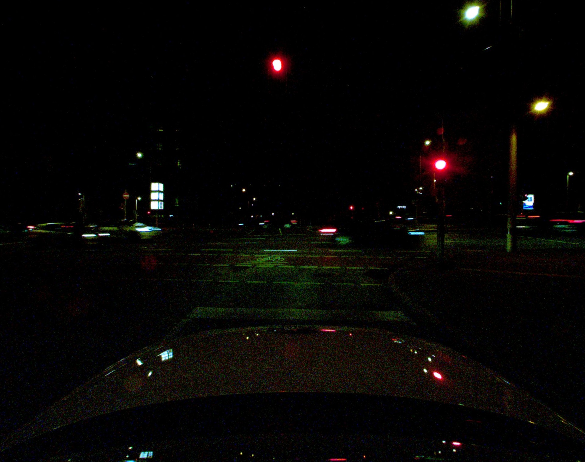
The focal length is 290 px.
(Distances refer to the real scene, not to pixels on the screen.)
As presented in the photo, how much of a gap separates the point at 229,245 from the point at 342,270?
8.70 meters

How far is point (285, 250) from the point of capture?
44.4ft

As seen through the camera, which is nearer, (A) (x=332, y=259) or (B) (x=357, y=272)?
(B) (x=357, y=272)

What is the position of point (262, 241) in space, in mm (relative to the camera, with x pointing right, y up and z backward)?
(-1902, -637, -18105)

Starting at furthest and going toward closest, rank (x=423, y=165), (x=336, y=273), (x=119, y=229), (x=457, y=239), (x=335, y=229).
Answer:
(x=423, y=165) > (x=119, y=229) > (x=457, y=239) > (x=335, y=229) > (x=336, y=273)

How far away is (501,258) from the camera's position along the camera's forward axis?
32.0 ft

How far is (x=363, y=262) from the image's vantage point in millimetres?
10103

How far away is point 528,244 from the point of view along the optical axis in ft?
47.4

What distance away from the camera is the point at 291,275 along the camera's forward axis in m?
7.84

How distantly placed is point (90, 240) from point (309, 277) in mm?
15469

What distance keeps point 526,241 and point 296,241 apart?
12215 millimetres

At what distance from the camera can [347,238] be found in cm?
1473

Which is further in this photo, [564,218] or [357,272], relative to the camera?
[564,218]

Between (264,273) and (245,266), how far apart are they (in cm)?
137

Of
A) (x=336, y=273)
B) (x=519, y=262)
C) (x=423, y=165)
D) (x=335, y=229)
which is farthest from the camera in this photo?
(x=423, y=165)

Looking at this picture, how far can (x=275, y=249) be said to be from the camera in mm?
13821

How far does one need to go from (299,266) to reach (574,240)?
15.7 metres

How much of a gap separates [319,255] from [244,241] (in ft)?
24.3

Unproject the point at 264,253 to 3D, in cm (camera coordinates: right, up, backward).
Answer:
(-121, -92, -1243)

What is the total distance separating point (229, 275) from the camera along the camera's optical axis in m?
7.76

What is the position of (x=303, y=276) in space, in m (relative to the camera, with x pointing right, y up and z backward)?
(0.26, -1.15, -7.70)

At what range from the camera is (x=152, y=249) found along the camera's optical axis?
1420 cm

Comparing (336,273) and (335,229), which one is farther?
(335,229)
